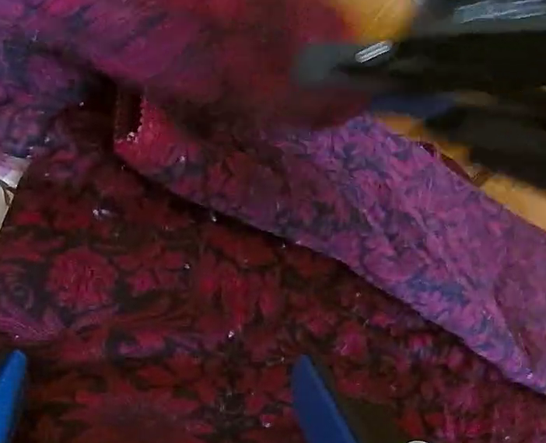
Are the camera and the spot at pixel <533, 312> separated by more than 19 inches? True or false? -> false
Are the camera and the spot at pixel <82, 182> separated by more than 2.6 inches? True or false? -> true
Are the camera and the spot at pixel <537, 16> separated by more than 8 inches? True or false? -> false
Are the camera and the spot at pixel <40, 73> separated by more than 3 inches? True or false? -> true
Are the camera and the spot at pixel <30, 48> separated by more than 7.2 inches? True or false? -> false
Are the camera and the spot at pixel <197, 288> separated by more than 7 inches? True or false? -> false
